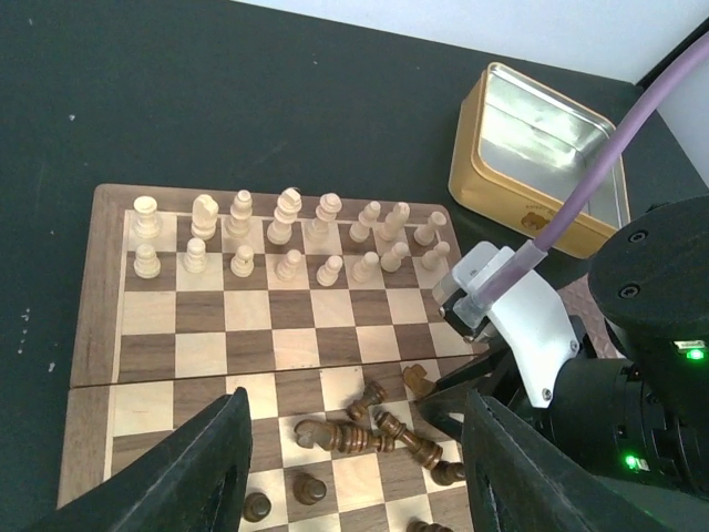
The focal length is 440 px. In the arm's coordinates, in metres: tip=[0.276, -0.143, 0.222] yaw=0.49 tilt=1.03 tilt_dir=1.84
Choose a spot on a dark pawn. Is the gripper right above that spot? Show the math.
Dark pawn: at (308, 490)
Where the gripper would land: (240, 488)
Gap right in the picture ≈ 0.035 m
Gap up in the picture ≈ -0.002 m
Picture right, in the arm's axes = (cos(yaw), sin(yaw)) = (cos(0.49), sin(0.49)) = (0.882, 0.471)
Picture up, in the arm's axes = (-sin(yaw), cos(yaw)) = (-0.471, 0.882)
Move = gap right * picture right + gap up * picture up = 0.035 * (0.882, 0.471) + (-0.002) * (-0.471, 0.882) = (0.032, 0.015) m
New position = tip + move = (0.276, -0.143) + (0.032, 0.015) = (0.308, -0.128) m
Distance to move = sqrt(0.032^2 + 0.015^2) = 0.035 m
Lined up (within 0.02 m)? 0.035 >= 0.02, so no
